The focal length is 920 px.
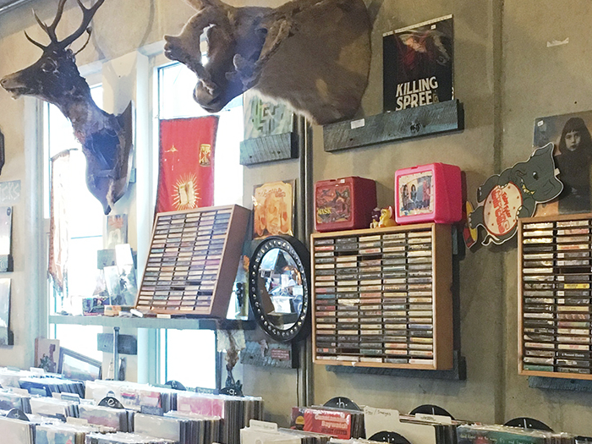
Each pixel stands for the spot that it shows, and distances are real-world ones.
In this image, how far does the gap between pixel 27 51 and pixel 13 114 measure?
1.65 ft

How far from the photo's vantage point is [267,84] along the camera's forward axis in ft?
13.4

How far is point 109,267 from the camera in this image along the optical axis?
577 cm

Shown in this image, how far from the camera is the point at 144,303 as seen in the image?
16.2 ft

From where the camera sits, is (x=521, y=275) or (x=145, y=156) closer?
(x=521, y=275)

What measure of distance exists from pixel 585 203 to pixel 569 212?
0.07 metres

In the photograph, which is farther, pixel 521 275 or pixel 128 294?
pixel 128 294

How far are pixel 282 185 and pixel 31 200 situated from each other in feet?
9.29

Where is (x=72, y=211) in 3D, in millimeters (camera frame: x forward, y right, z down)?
(6487, -1563, -77)

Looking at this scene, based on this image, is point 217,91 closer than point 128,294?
Yes

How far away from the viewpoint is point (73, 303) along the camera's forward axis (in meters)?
6.44

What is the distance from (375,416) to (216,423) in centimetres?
84

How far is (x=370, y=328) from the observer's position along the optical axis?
3914mm

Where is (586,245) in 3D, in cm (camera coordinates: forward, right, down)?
(315, 100, 8)

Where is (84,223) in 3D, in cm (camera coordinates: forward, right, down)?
(640, -146, 1)

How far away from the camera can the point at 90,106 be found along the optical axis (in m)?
5.65

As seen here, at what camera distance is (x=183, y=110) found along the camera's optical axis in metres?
5.55

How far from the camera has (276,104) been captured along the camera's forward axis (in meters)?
4.39

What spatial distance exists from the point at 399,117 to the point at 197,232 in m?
1.40

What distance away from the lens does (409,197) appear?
3.75 m

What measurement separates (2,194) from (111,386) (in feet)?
8.68

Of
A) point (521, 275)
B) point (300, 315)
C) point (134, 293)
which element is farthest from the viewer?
point (134, 293)

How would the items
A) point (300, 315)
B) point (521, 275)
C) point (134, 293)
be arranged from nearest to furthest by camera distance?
1. point (521, 275)
2. point (300, 315)
3. point (134, 293)
